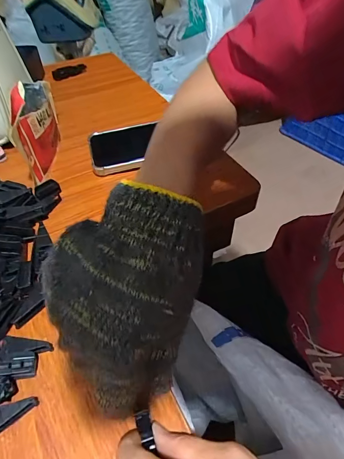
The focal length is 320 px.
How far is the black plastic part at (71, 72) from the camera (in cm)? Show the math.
Endpoints: (52, 76), (86, 66)
Physical size ≈ 6.7 cm
Apparent size = √((86 - 52)² + (76 - 66)²) = 35 px
Depth = focal length × physical size / apparent size = 320 × 6.7 / 35 = 61.3 cm
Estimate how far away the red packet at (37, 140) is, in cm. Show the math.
Endpoints: (32, 82), (35, 186)
Physical size ≈ 13.1 cm
Apparent size = √((35 - 32)² + (186 - 82)²) = 104 px
Depth = focal length × physical size / apparent size = 320 × 13.1 / 104 = 40.3 cm
